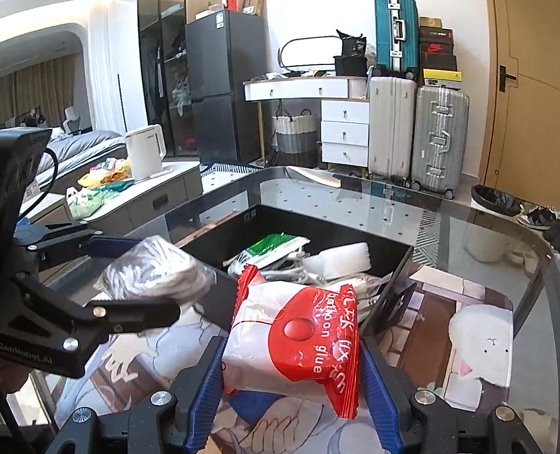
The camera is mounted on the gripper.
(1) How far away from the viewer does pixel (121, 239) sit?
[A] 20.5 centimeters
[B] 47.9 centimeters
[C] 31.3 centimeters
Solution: [A] 20.5 centimeters
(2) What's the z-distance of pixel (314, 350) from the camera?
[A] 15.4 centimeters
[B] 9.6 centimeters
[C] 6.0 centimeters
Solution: [B] 9.6 centimeters
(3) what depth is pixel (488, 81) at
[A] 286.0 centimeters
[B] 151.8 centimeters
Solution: [B] 151.8 centimeters
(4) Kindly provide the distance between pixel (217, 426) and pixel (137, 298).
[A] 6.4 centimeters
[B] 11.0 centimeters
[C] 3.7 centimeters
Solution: [B] 11.0 centimeters
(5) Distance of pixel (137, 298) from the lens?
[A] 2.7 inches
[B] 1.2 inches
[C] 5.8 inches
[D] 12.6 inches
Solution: [C] 5.8 inches
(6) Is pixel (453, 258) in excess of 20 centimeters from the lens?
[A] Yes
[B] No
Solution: [A] Yes
